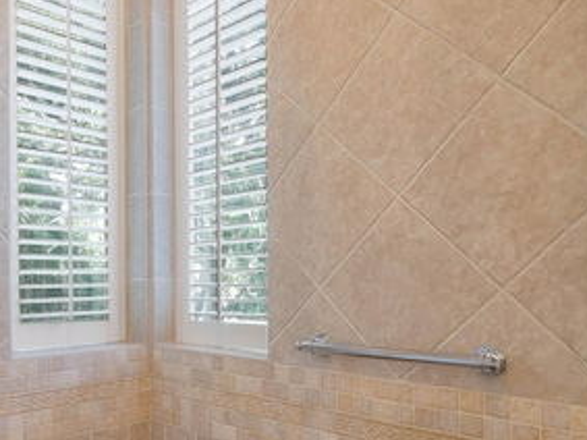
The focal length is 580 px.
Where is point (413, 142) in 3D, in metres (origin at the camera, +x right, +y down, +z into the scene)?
(0.25, -0.17, 1.44)

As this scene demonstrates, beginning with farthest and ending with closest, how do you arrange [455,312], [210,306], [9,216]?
[210,306] > [9,216] > [455,312]

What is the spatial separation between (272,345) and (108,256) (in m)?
0.70

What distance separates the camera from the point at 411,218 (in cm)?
143

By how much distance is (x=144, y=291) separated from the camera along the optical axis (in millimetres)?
1959

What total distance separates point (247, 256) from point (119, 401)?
659 mm

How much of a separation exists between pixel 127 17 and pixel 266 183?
2.95 feet

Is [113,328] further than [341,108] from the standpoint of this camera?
Yes

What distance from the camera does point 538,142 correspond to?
1.29 m

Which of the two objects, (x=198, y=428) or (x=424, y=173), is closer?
(x=424, y=173)

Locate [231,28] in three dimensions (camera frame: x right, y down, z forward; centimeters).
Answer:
(-21, -61, 193)

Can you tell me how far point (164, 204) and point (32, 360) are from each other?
711 mm

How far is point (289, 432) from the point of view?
5.23 feet

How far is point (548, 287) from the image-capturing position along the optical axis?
1.26m

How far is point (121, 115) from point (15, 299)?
780 millimetres

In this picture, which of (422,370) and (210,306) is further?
(210,306)

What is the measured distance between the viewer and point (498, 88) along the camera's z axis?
1342 mm

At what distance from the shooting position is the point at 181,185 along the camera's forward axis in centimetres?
203

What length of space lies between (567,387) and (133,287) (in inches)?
51.4

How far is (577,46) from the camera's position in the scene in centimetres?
126

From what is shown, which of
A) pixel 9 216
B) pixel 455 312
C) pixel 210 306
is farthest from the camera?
pixel 210 306

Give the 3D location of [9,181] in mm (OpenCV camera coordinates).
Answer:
(-853, -122, 1623)

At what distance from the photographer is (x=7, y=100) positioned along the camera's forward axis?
1.63 metres
